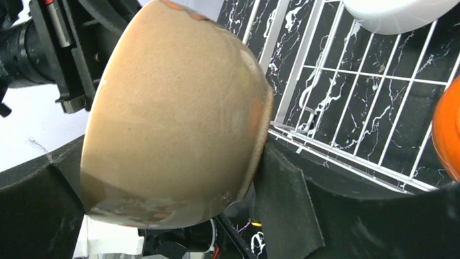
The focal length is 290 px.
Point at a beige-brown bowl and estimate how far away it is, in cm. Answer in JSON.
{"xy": [176, 130], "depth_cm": 9.6}
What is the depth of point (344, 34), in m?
0.378
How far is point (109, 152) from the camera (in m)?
0.093
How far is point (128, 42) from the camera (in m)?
0.096
